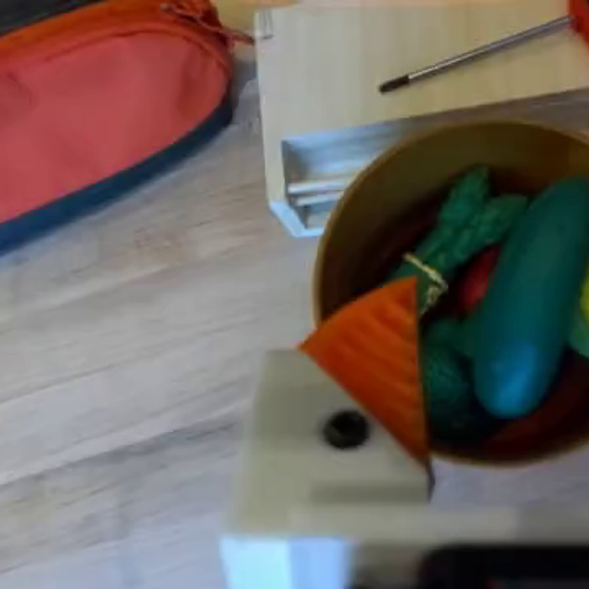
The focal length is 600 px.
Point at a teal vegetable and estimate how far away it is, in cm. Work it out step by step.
Location: (527, 310)
Endpoints: (491, 280), (576, 310)
Span in the image = sqrt((576 - 491)^2 + (310 - 280)^2) = 90 px
True span ≈ 3.6 cm
Distance from the camera = focal length * true span / span in the image = 600 * 3.6 / 90 = 24.0 cm
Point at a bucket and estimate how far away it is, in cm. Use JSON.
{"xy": [530, 154], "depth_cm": 27.5}
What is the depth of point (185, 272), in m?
0.369
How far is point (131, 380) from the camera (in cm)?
34.9
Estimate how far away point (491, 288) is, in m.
0.251
